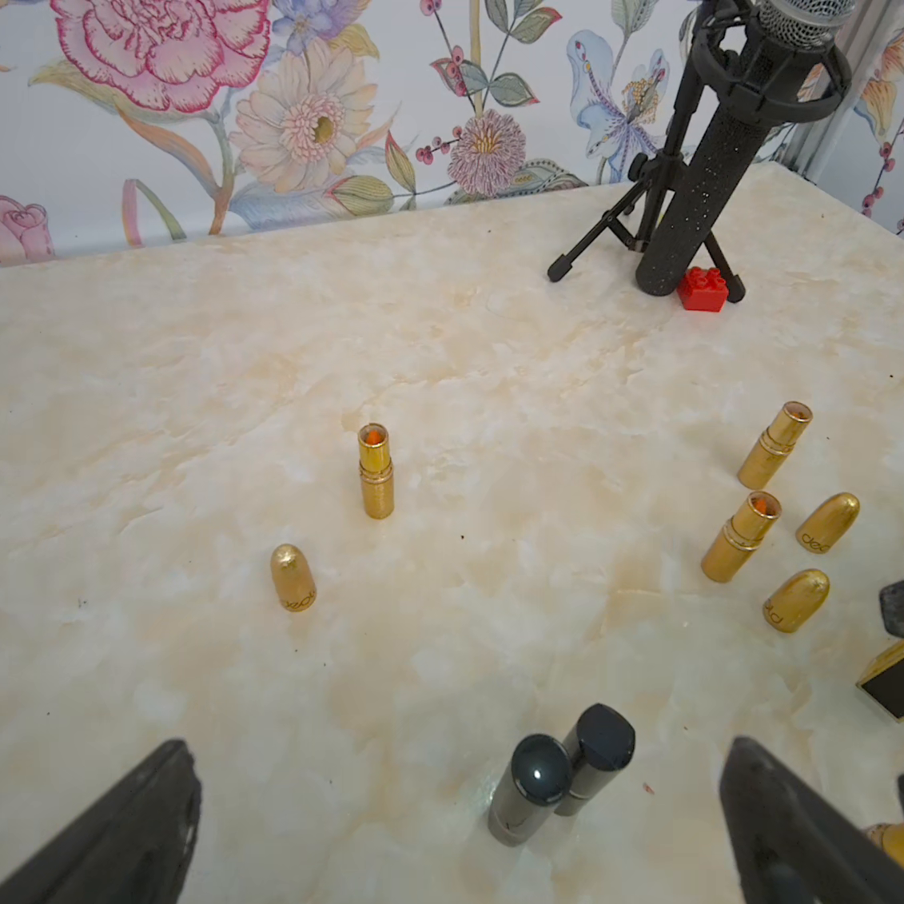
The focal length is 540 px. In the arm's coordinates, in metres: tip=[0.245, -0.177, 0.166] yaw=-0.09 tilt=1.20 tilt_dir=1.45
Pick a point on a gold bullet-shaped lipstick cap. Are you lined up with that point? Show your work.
Gold bullet-shaped lipstick cap: at (289, 564)
Where the gripper would land if lowered straight down: (432, 886)
Gap right in the image: about -0.074 m
Gap up in the image: about 0.115 m
Image right, in the arm's axes = (cos(yaw), sin(yaw)) = (cos(-0.09), sin(-0.09)) = (0.996, -0.090)
Image up, in the arm's axes = (-sin(yaw), cos(yaw)) = (0.090, 0.996)
Move = gap right * image right + gap up * image up = -0.074 * (0.996, -0.090) + 0.115 * (0.090, 0.996) = (-0.063, 0.121) m
Target = tip + move = (0.245, -0.177) + (-0.063, 0.121) = (0.182, -0.056) m
Length of the move = sqrt((-0.063)^2 + 0.121^2) = 0.136 m
Lined up (within 0.02 m)? 0.136 >= 0.02, so no
